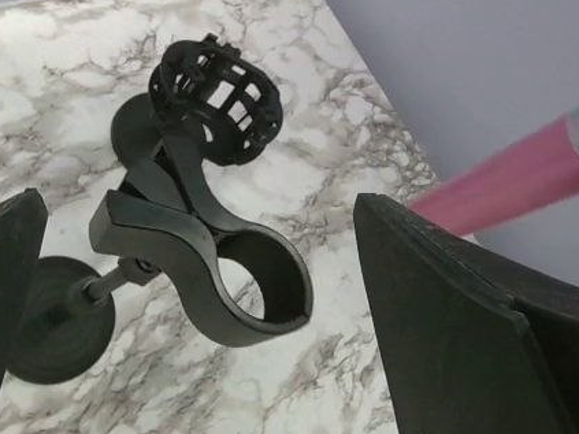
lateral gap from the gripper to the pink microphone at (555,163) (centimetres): right by 14.9
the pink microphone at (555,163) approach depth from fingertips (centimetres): 5.8
